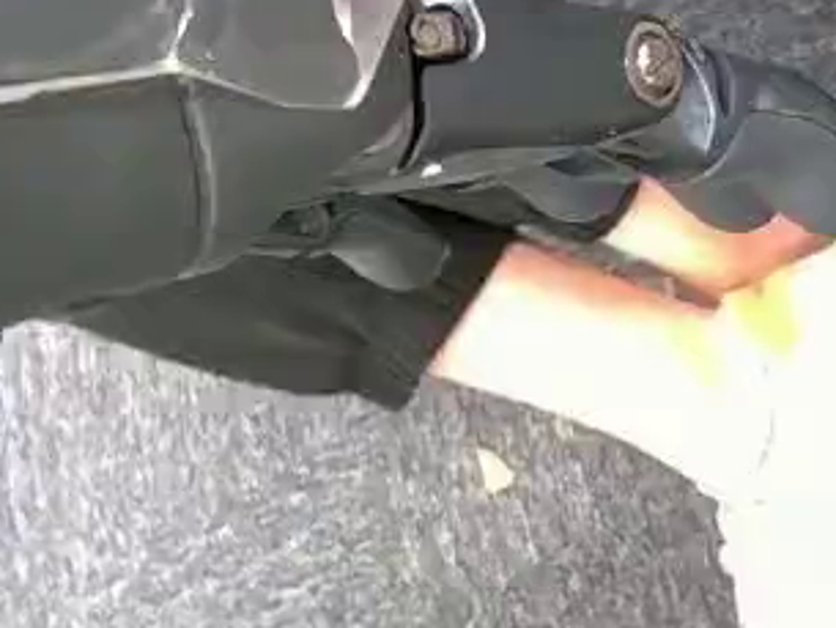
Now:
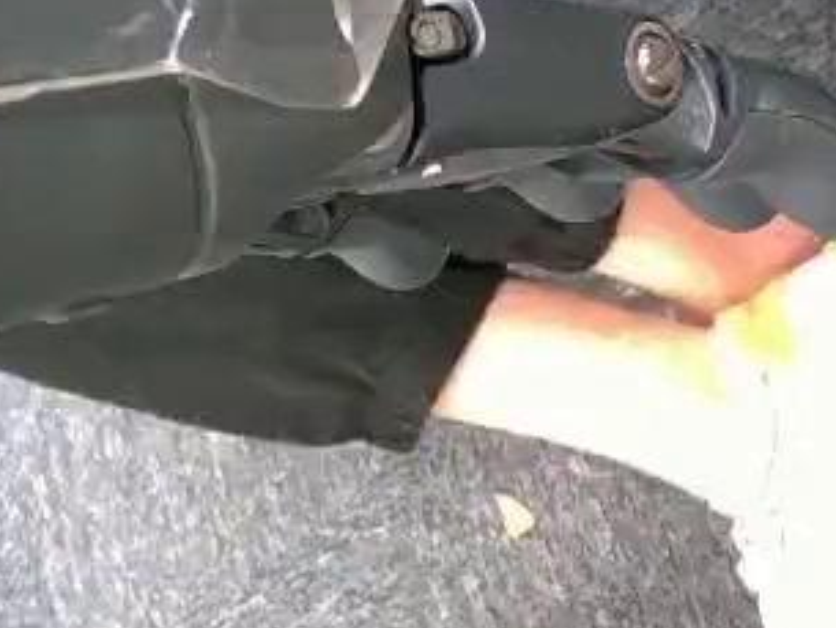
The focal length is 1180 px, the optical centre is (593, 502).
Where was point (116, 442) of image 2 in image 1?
[90, 358]
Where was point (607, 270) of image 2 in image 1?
[614, 242]
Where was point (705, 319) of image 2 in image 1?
[711, 300]
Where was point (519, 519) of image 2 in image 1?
[499, 476]
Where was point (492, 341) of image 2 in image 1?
[494, 305]
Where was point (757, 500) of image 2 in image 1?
[745, 489]
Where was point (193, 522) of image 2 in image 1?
[164, 447]
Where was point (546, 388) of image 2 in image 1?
[547, 359]
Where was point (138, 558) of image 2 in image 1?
[106, 478]
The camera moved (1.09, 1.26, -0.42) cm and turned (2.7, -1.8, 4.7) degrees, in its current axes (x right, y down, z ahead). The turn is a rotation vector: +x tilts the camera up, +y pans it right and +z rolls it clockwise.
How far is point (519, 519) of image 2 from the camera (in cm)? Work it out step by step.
In image 1: (499, 476)
Lens distortion: small
Without the rotation = (499, 476) rotated by (-2.7, 1.8, -4.7) degrees = (537, 538)
Parallax in y = 538 - 519 = 19 px
Pixels from centre = 538 - 502 = 36 px
Depth = (focal length * move down - pixels from centre * move ahead) / parallax = (1180 * 1.26 - 36 * (-0.42)) / 19 = (1486.8 - (-15.12)) / 19 = 1501.92 / 19 = 79.0 cm
